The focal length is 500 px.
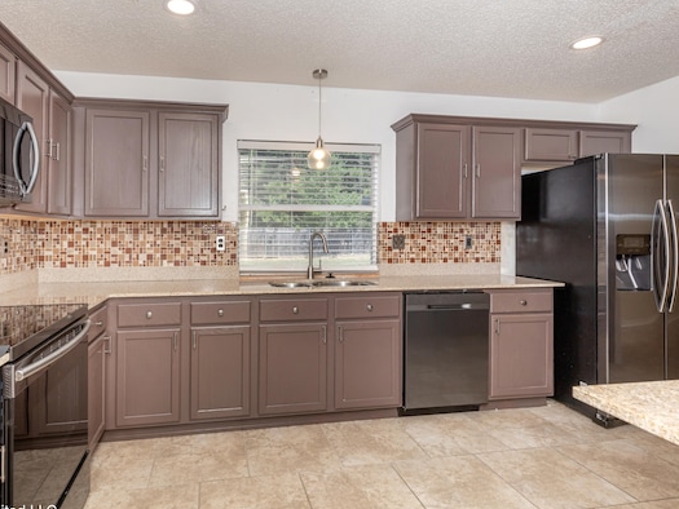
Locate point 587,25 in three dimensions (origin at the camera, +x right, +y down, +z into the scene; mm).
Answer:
(1402, -1295, 2792)

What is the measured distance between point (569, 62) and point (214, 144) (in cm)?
248

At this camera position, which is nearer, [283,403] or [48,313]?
[48,313]

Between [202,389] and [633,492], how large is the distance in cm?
241

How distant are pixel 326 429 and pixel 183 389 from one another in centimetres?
93

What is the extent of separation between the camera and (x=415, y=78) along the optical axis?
373 cm

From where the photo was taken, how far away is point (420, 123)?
369cm

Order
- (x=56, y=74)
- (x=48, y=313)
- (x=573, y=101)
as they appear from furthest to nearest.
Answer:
1. (x=573, y=101)
2. (x=56, y=74)
3. (x=48, y=313)

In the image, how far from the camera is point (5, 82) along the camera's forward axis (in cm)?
236

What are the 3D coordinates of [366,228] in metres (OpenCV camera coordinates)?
(0.22, -0.22, 4.09)

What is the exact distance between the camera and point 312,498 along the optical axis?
236 centimetres

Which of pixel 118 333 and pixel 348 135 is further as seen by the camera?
pixel 348 135

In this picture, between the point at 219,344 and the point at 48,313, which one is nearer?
the point at 48,313

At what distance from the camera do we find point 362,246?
4.08m

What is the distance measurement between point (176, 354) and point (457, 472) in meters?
1.76

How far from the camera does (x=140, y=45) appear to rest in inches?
124

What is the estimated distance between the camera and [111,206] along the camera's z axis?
335cm

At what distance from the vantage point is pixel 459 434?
3092 mm

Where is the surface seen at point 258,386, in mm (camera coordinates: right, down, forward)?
(-511, 835, 3168)

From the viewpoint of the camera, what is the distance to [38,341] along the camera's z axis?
1749mm

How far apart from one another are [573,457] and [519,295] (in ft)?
3.76

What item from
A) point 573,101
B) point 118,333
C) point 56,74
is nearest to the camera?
point 118,333

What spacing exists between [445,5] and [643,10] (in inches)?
42.2
